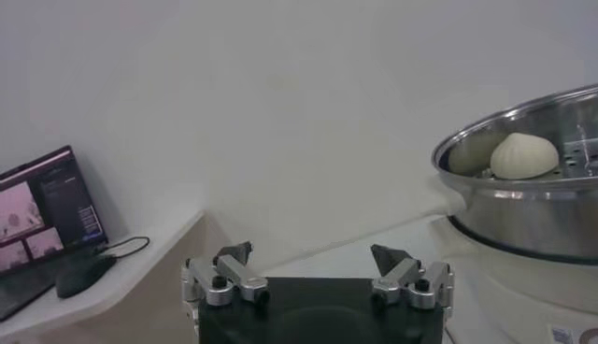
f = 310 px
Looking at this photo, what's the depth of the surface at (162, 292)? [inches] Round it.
approx. 33 inches
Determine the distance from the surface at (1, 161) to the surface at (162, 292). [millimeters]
approx. 551 millimeters
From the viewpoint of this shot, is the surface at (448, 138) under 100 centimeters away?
yes
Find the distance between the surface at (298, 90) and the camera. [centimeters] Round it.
approx. 68 centimeters
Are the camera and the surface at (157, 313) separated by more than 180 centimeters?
no
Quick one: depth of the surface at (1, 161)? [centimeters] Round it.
approx. 82 centimeters
